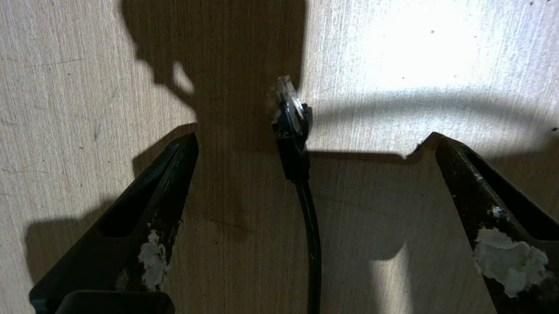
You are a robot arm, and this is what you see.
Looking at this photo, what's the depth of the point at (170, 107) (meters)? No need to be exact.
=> 0.15 meters.
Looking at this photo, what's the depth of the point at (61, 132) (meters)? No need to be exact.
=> 0.16 meters.
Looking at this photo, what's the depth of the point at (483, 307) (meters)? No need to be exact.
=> 0.15 meters.
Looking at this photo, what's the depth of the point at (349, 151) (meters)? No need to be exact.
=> 0.14 meters.
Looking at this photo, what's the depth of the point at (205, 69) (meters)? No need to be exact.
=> 0.14 meters.
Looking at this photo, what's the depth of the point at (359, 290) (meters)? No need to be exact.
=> 0.16 meters.
